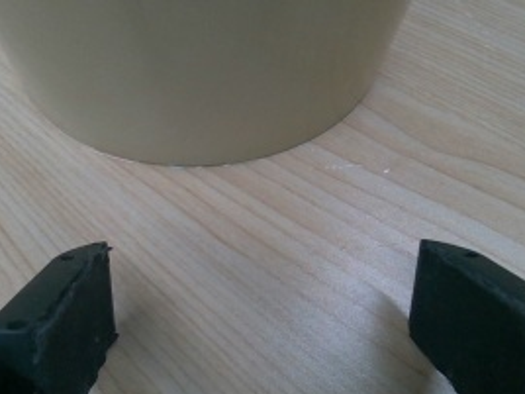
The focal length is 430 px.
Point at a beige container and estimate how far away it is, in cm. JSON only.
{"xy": [181, 83], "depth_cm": 10.1}
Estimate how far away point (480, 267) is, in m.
0.076
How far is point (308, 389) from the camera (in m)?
0.096
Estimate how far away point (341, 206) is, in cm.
12.0
